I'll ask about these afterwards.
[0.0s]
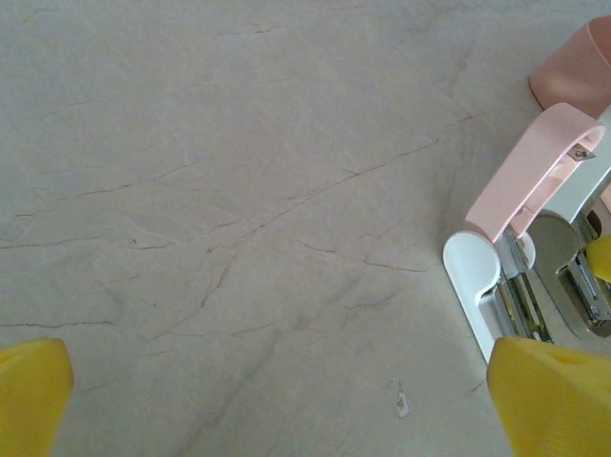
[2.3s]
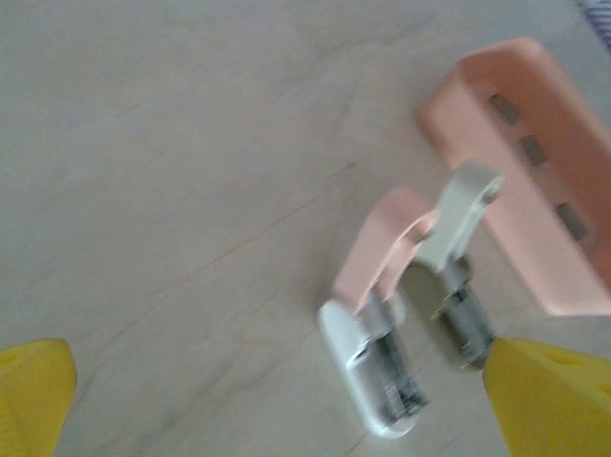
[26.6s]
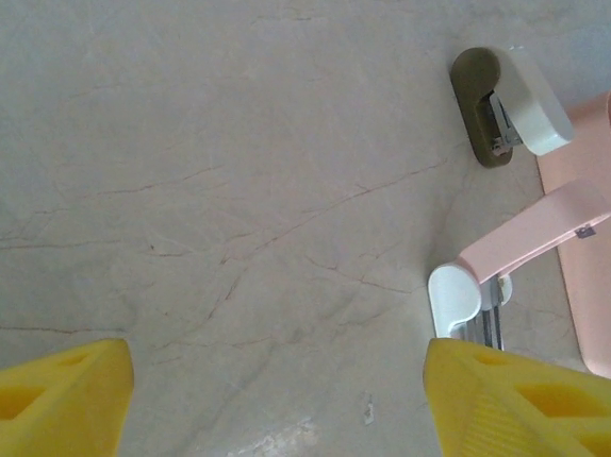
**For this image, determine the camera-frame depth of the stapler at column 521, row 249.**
160 millimetres

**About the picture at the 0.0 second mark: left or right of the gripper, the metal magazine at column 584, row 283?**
right

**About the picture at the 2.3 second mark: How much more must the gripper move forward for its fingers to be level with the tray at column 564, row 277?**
133 millimetres

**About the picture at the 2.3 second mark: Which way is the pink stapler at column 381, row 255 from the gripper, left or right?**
right

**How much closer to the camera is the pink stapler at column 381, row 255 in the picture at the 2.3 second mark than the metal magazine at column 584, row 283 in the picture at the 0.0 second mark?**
43 millimetres

